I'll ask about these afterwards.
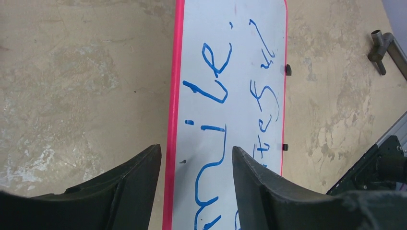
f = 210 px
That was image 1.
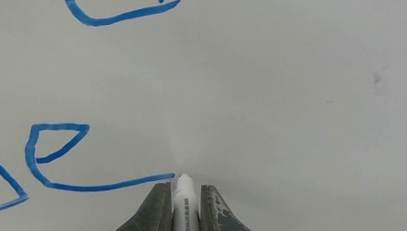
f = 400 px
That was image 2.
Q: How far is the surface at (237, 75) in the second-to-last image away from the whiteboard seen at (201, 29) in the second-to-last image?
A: 7.2 cm
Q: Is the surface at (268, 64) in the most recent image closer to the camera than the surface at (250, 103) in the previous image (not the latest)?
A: yes
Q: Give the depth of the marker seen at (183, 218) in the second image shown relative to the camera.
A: 12.1 cm
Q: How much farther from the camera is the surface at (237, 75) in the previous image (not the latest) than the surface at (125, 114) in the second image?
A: 5.9 cm
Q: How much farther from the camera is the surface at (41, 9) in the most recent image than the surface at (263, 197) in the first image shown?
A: 7.4 cm
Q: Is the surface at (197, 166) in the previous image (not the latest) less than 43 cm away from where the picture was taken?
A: yes
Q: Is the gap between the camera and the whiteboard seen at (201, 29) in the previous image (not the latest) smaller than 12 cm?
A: no
